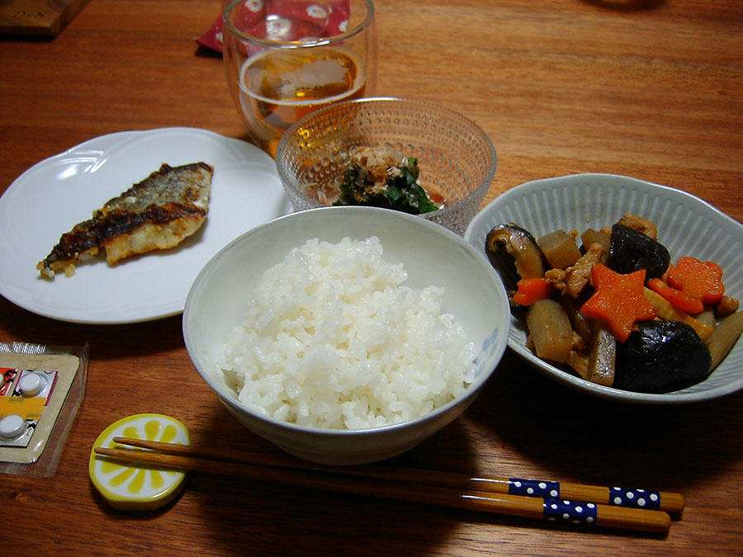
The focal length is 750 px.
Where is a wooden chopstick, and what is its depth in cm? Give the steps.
Pixel: (400, 491)
Endpoints: (95, 450), (669, 524)
Size in the image = √((669 - 95)² + (524 - 450)²) = 579 px
Real size ≈ 21.3 cm
Distance = focal length · real size / size in the image = 750 · 21.3 / 579 = 27.6 cm
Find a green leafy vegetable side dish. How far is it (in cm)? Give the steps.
Pixel: (390, 191)
Endpoints: (340, 186), (425, 191)
Size in the image = √((425 - 340)² + (191 - 186)²) = 85 px
Real size ≈ 4.1 cm
Distance = focal length · real size / size in the image = 750 · 4.1 / 85 = 36.2 cm
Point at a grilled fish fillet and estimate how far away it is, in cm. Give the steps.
Pixel: (139, 219)
Endpoints: (40, 270), (213, 172)
Size in the image = √((213 - 40)² + (270 - 172)²) = 199 px
Real size ≈ 9.8 cm
Distance = focal length · real size / size in the image = 750 · 9.8 / 199 = 36.9 cm
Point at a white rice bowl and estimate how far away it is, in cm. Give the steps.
Pixel: (421, 268)
Endpoints: (183, 332), (508, 313)
Size in the image = √((508 - 183)² + (332 - 313)²) = 326 px
Real size ≈ 12.7 cm
Distance = focal length · real size / size in the image = 750 · 12.7 / 326 = 29.2 cm
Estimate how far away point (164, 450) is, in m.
0.288
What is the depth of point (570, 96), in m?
0.485
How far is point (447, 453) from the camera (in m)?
0.295
